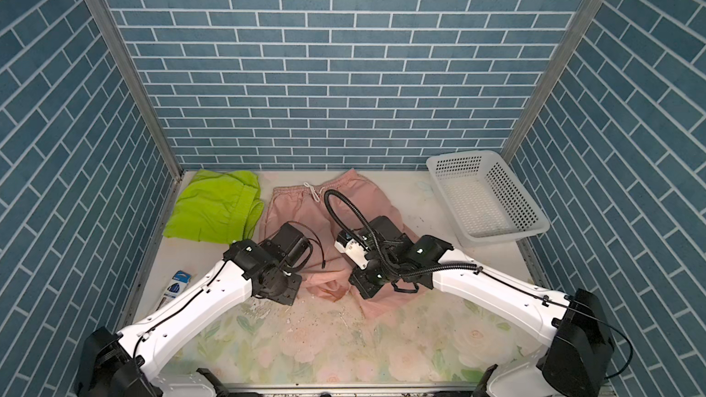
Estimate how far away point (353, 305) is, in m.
0.909
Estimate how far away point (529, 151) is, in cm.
110.3
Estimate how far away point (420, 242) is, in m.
0.599
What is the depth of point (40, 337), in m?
0.666
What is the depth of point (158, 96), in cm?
104.9
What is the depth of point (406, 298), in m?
0.918
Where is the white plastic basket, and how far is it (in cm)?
(489, 203), 115.8 cm
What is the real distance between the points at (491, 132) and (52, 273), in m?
1.290
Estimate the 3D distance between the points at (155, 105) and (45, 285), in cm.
61.8
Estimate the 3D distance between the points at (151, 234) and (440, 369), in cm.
96.0
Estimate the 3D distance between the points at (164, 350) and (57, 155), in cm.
54.1
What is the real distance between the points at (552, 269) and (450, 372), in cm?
46.0
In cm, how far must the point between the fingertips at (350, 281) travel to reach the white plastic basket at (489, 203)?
64.0
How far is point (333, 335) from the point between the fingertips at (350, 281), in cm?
17.0
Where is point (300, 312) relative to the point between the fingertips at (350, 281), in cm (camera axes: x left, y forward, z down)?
12.7, 9.8, 10.8
